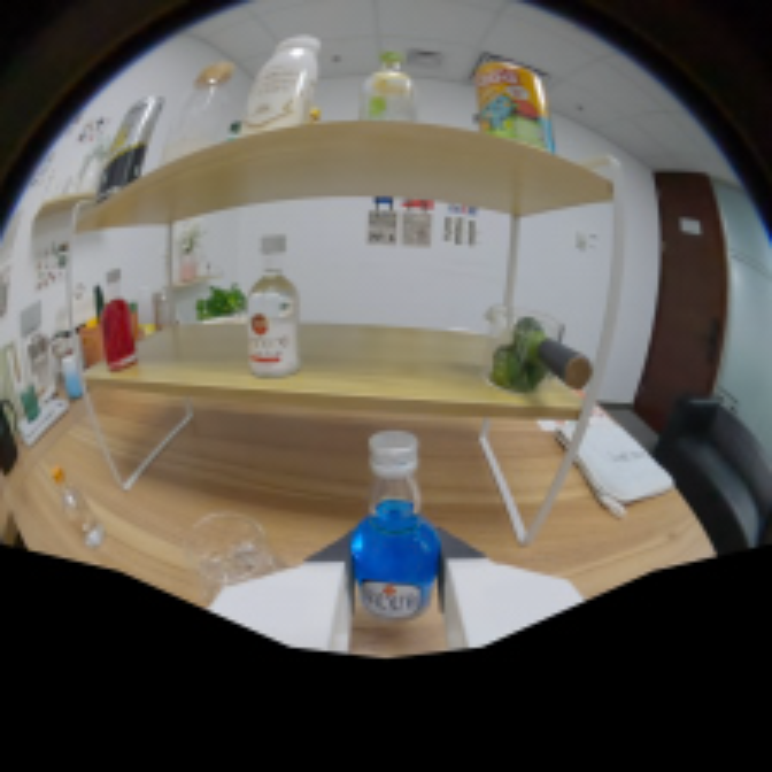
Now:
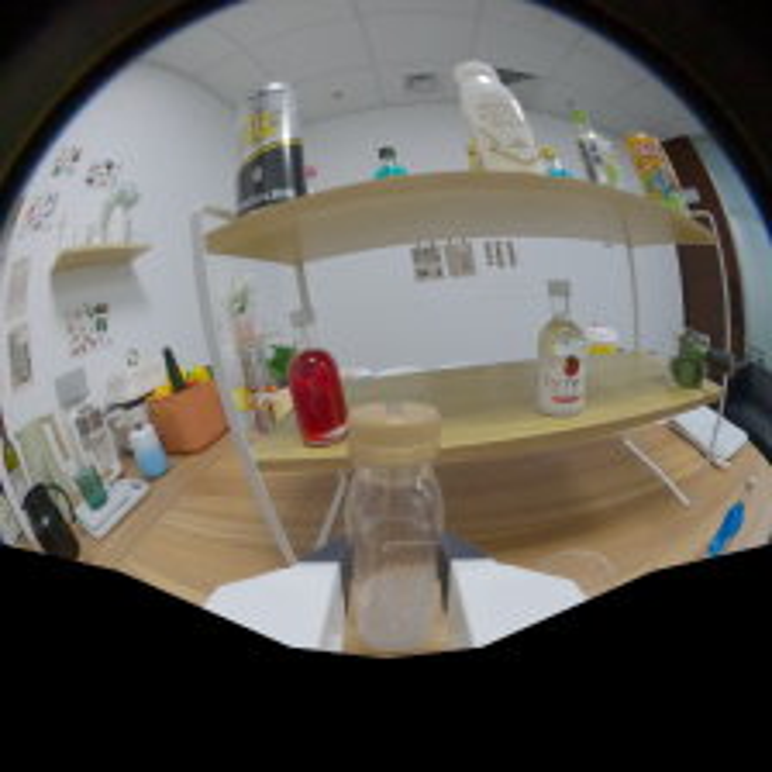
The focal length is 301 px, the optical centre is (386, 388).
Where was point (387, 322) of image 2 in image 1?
[331, 278]
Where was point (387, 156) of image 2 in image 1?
[236, 131]
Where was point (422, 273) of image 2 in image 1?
[374, 237]
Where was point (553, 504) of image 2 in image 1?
[344, 478]
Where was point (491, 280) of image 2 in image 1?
[443, 254]
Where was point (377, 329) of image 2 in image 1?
[320, 283]
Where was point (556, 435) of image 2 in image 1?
[237, 390]
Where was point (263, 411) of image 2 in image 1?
hidden
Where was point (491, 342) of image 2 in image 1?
[432, 316]
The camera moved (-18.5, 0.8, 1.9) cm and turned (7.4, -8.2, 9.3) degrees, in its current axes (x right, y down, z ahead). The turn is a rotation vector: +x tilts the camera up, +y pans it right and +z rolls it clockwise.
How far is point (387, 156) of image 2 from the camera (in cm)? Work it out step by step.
In image 1: (236, 131)
Lens distortion: too large to triangulate
Depth by eye ~ 25.0 cm
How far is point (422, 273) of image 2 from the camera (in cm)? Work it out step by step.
In image 1: (374, 237)
Lens distortion: too large to triangulate
Depth by eye ~ 187.2 cm
